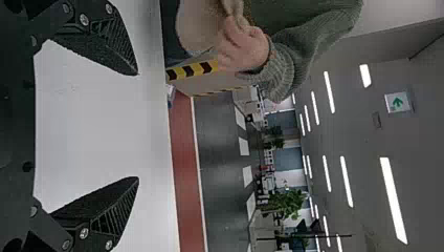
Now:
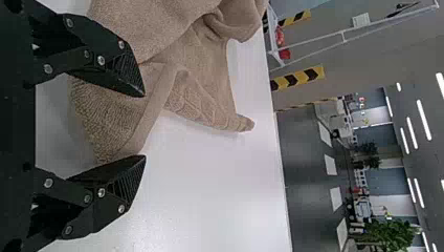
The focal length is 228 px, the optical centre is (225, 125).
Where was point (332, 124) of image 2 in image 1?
[247, 109]
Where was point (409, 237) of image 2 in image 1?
[300, 202]
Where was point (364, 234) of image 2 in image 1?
[268, 204]
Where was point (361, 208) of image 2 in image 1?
[267, 182]
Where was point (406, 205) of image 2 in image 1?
[300, 177]
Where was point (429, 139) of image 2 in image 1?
[318, 124]
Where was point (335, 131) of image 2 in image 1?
[249, 116]
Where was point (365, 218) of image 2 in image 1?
[270, 191]
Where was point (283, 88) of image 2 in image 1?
[198, 75]
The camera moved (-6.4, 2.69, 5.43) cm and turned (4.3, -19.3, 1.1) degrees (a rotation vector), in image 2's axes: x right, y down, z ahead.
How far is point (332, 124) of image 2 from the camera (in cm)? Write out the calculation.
Match in image 1: (247, 109)
Lens distortion: small
With the camera's turn undone = (247, 109) rotated by (-4.3, 19.3, -1.1) degrees = (330, 124)
Parallax in x = 330 - 332 = -2 px, too small to triangulate
Estimated depth: about 783.0 cm
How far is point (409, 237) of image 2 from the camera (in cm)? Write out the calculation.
Match in image 1: (300, 202)
Lens distortion: small
With the camera's turn undone = (300, 202) rotated by (-4.3, 19.3, -1.1) degrees = (407, 237)
Parallax in x = 407 - 409 = -2 px, too small to triangulate
Estimated depth: about 697.9 cm
